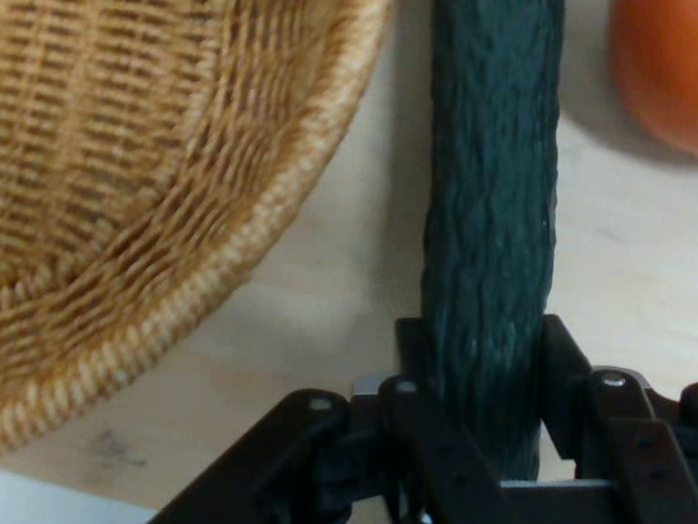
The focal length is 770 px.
Determine whether the point at (x=242, y=229) is positioned farther from the camera than the point at (x=331, y=262). Answer: No.
Report the depth value at the point at (x=582, y=71). Report lengths in centimeters. No need to be exact. Answer: 24 cm.
The point at (x=21, y=468) from the point at (x=582, y=71), distance, in centimeters? No need to be exact. Answer: 20 cm.
What distance is the point at (x=21, y=468) from the camera at, in centimeters? No need to be exact. Answer: 21 cm.
How long would a straight line from the point at (x=242, y=229) to the point at (x=235, y=411) be, in centimeters? No need to be exact. Answer: 8 cm.
Distance between the point at (x=585, y=308) and the point at (x=331, y=262) please
Report lengths in centimeters. No need to be exact. Answer: 8 cm.
